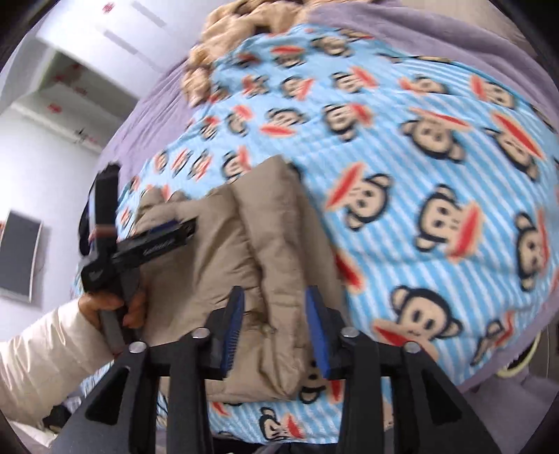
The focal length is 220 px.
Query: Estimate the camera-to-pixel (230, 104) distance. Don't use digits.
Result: Thirty-nine centimetres.
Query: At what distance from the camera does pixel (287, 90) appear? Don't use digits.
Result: Thirty-two centimetres.
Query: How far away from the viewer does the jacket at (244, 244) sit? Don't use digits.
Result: Twenty-one centimetres.
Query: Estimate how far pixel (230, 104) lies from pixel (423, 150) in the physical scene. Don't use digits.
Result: Thirty-nine centimetres.
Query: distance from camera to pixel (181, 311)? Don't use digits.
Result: Twenty-one centimetres.
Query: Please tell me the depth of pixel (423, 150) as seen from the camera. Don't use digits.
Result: Seventeen centimetres.
